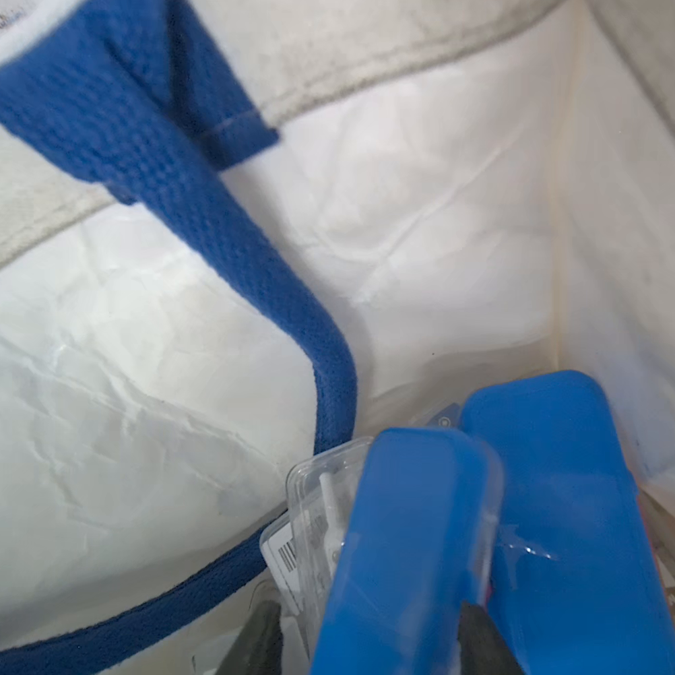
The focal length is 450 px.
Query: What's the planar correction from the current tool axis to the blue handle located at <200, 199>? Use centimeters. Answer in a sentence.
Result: It's 3.2 cm left and 7.6 cm up in the gripper's frame.
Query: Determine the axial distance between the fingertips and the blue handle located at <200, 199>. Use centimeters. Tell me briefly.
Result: The blue handle located at <200, 199>: 2.7 cm.
